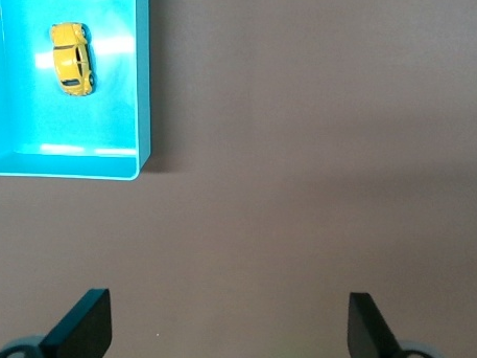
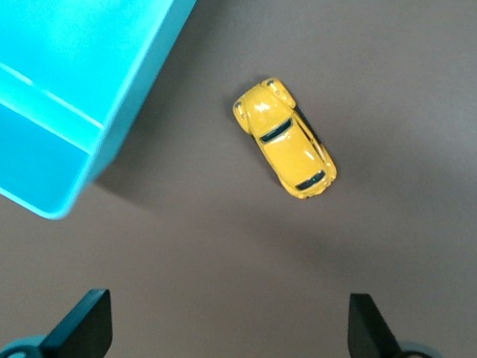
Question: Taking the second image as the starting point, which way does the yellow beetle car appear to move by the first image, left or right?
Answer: left

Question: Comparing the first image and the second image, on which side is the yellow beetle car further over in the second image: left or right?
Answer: right

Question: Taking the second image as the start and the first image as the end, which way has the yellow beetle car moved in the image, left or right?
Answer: left

